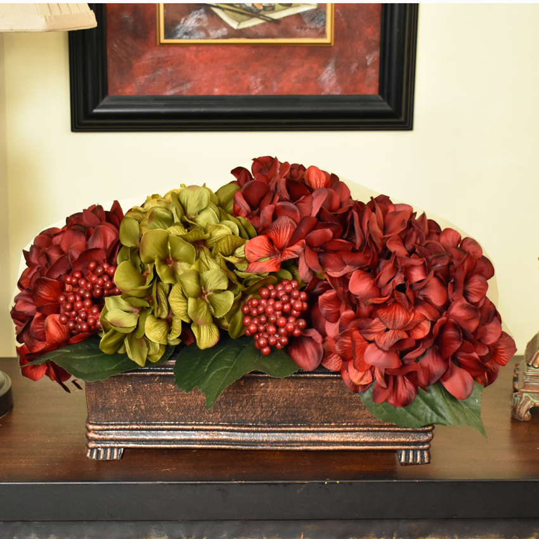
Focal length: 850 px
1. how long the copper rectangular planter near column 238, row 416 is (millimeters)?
Roughly 365 mm.
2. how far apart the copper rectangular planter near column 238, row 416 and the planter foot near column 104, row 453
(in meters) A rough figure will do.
approx 0.15 m
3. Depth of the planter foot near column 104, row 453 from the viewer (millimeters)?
It's about 916 mm away.
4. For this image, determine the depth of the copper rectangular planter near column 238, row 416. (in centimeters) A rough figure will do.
The camera is 91 cm from the copper rectangular planter near column 238, row 416.
